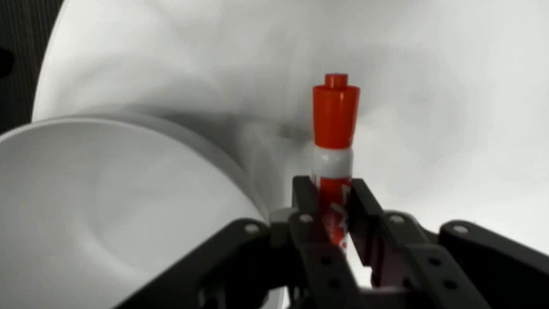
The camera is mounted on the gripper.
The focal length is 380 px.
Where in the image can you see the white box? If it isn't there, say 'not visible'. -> not visible
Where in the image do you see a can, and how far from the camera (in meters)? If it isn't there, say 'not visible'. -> not visible
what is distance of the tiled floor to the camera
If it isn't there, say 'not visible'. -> not visible
